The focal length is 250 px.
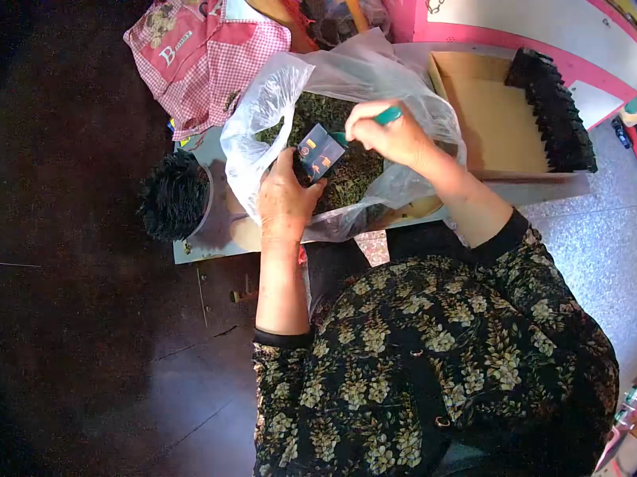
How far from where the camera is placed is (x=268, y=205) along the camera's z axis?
12.12 inches

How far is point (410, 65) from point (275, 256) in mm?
461

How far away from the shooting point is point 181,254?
0.546 meters

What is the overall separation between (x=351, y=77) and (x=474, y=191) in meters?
0.276

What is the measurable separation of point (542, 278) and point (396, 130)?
22.8 centimetres

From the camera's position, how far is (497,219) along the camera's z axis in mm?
231

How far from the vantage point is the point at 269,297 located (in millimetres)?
305

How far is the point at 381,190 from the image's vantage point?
36.7 cm

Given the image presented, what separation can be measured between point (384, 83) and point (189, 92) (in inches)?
18.06

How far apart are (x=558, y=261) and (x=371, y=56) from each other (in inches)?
50.96

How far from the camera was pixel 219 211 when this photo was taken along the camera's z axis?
0.526m

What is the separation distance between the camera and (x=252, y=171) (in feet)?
1.059

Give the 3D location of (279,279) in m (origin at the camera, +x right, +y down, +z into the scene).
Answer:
(-0.048, 0.051, 0.299)

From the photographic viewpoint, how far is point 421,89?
11.85 inches

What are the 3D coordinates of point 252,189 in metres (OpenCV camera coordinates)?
(-0.094, -0.069, 0.332)

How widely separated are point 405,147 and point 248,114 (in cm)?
18.5

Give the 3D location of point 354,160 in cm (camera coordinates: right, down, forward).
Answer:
(5.7, -12.5, 37.5)

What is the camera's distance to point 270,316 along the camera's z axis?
30.7 cm
